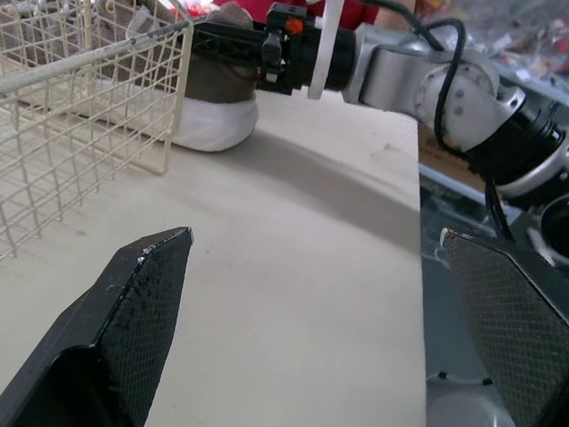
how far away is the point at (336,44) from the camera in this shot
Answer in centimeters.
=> About 27.4 cm.
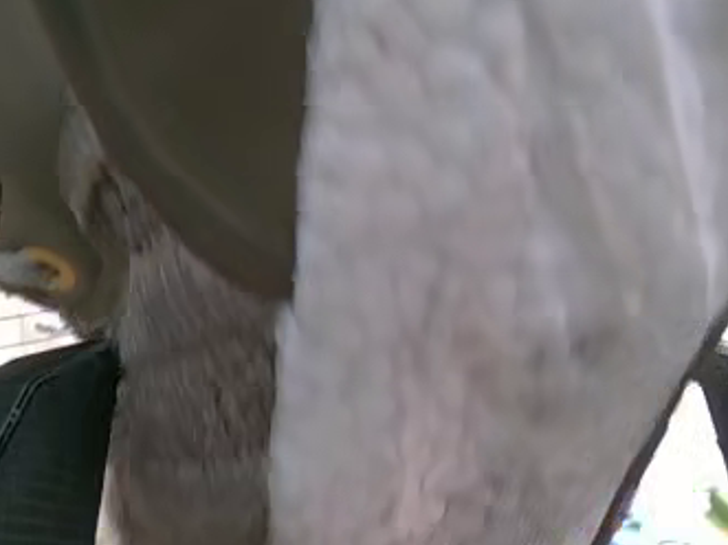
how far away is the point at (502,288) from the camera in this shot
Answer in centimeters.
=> About 7.1 cm.
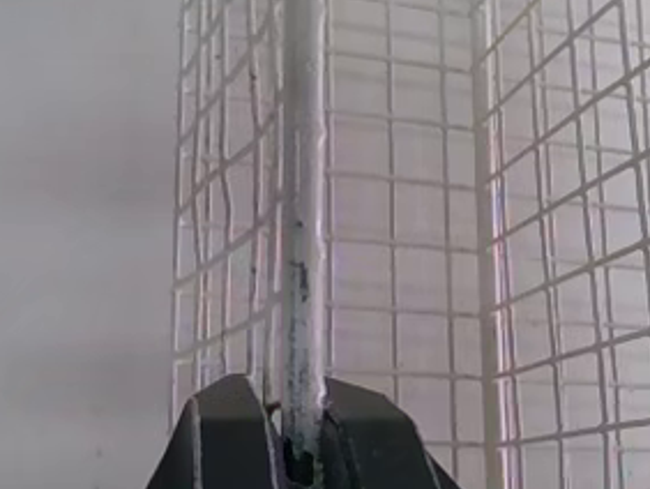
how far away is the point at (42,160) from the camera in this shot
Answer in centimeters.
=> About 19.1 cm.
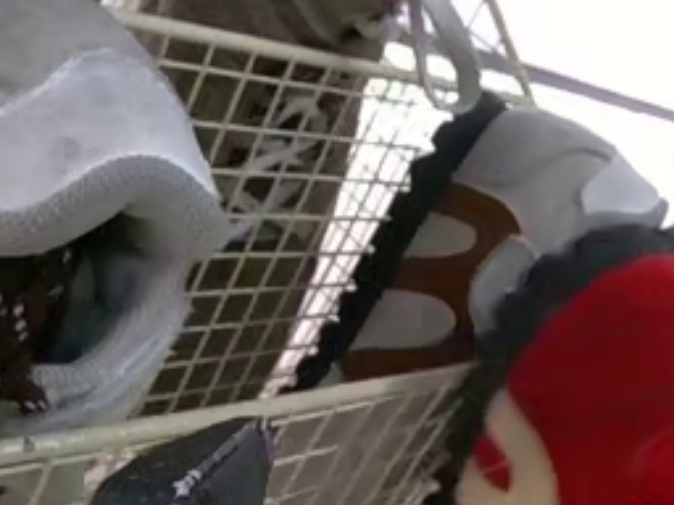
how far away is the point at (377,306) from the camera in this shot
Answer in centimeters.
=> About 29.8 cm.
